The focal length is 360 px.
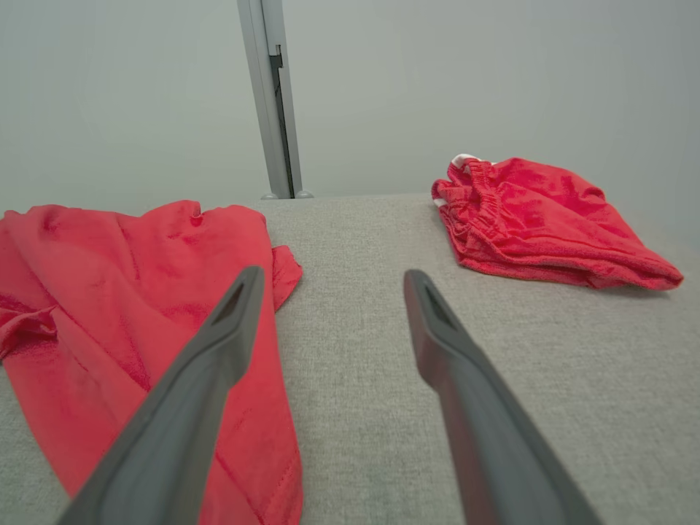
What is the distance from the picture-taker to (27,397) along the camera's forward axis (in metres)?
0.18

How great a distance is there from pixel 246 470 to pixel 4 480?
0.12m

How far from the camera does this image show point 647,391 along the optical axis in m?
0.19

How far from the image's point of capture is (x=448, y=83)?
57.9 cm

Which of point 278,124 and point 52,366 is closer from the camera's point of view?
point 52,366

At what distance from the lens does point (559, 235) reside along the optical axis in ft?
0.84

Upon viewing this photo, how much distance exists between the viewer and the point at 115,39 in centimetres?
54.2

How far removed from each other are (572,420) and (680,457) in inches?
1.84

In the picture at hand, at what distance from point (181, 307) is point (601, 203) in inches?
13.17

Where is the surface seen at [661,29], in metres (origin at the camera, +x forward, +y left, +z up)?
(0.521, -0.472, 0.352)

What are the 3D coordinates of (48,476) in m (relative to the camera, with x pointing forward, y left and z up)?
(0.157, 0.142, -0.101)

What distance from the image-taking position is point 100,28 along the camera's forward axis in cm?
53.2

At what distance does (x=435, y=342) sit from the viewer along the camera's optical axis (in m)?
0.08

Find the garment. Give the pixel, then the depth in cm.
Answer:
(114, 291), 21.6 cm

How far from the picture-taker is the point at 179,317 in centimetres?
21.3

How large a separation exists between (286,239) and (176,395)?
0.852ft

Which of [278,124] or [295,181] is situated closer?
[278,124]

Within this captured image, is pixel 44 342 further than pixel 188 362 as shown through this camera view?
Yes
